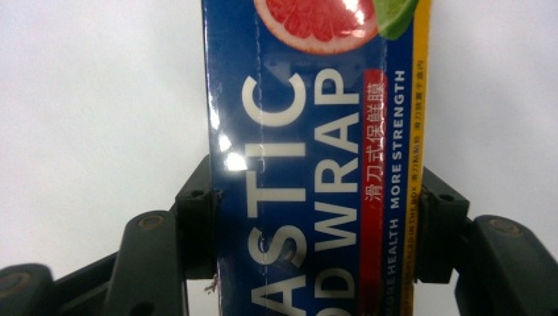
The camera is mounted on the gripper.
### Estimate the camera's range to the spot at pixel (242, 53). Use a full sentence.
The range from the camera to the spot at pixel (242, 53) is 63 mm.

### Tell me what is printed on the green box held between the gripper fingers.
The box is actually blue, and it has large white lettering including the word "WRAP", along with pictures of fruit.

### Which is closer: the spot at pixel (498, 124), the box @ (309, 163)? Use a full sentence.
Of the two, the spot at pixel (498, 124) and the box @ (309, 163), the one nearest the camera is the box @ (309, 163).

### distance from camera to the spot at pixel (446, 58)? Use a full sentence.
The distance between the lens and the spot at pixel (446, 58) is 128 mm.

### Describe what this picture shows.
A dark blue plastic wrap box with white lettering, a red strip, a yellow edge and citrus fruit pictures sits between two black gripper fingers against a white background.

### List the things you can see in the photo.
A blue box of plastic wrap, two black gripper fingers and a white surface are in view.

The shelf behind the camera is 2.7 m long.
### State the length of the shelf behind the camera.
2.7 m

